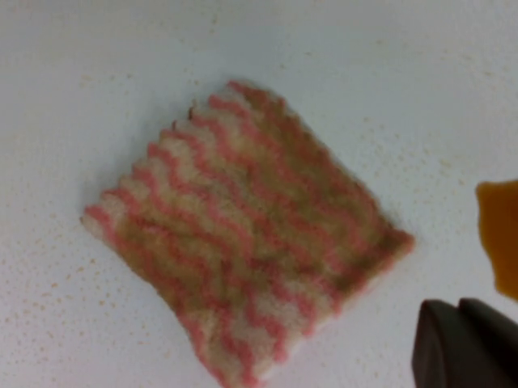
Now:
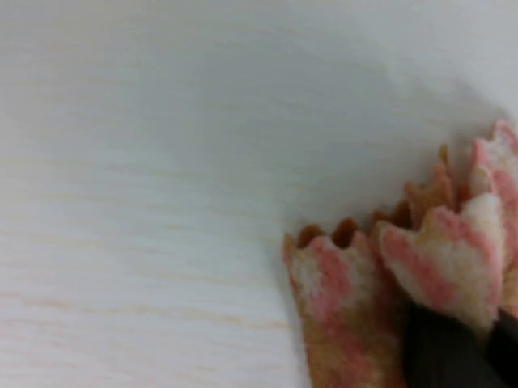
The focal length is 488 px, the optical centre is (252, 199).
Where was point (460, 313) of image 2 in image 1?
on the gripper
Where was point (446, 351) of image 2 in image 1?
on the gripper
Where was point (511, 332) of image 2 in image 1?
on the gripper
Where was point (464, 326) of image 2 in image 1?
on the gripper
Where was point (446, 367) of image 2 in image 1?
on the gripper
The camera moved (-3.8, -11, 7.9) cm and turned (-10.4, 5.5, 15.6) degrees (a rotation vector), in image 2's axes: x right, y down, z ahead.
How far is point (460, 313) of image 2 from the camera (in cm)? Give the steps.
In image 1: it moves with the camera, so can't triangulate
Estimated depth ≈ 10.3 cm
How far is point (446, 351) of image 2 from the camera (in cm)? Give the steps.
In image 1: it moves with the camera, so can't triangulate
Estimated depth ≈ 8.9 cm
